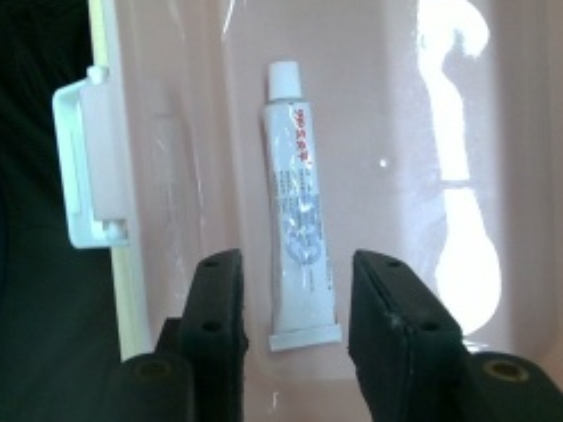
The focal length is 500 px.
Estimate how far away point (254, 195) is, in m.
0.24
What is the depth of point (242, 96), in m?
0.23
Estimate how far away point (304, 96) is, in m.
0.23
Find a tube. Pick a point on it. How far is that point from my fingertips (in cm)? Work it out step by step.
Where the fingertips would meet: at (293, 293), depth ≈ 11.2 cm
Tube: at (299, 224), depth ≈ 22.7 cm
Ahead = object depth - fingertip depth = 22.7 - 11.2 = 11.5 cm
Right of the fingertips ≈ 1.2 cm
Down from the fingertips ≈ -2.5 cm
Distance = √(ahead² + right² + down²) = √(11.5² + 1.2² + (-2.5)²) = 11.8 cm
